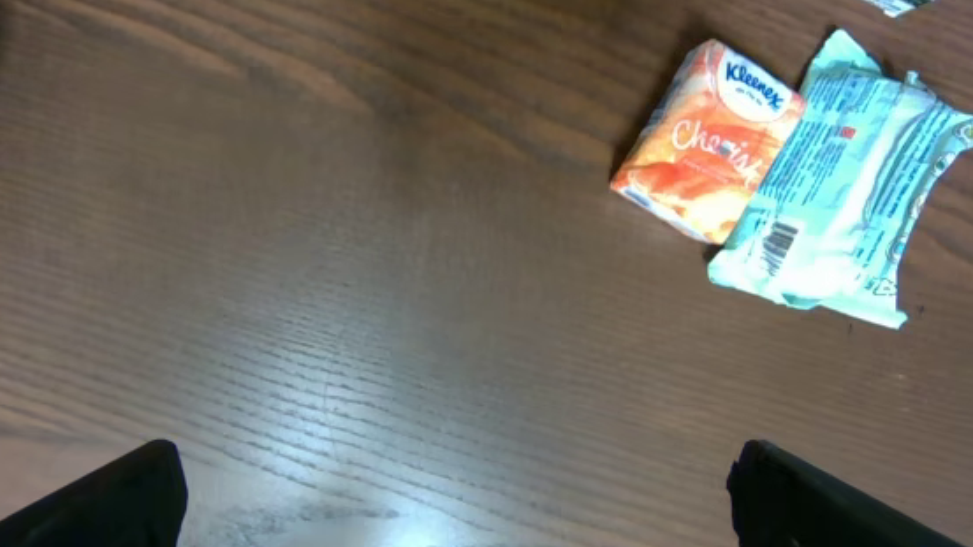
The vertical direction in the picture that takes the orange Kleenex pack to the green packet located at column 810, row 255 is down.
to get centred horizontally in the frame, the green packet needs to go left.
